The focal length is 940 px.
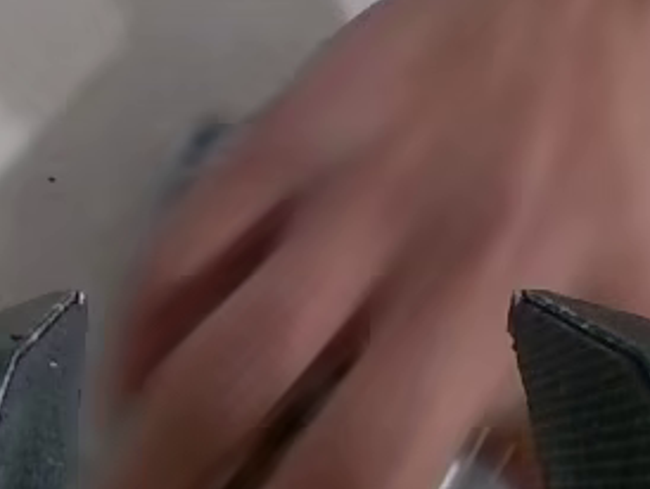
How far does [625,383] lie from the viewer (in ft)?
0.269

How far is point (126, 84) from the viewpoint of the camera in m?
0.230

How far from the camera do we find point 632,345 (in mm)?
84

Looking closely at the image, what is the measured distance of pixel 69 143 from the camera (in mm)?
205

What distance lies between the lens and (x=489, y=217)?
159 mm

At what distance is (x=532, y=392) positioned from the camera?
10.7 centimetres

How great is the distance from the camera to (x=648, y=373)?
8.0 cm

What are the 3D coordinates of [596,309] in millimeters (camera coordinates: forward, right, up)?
(98, 27, -7)

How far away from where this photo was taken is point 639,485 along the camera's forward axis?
0.261 ft

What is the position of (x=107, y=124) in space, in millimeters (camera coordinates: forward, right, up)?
(216, -51, 28)

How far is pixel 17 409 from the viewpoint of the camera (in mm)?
75
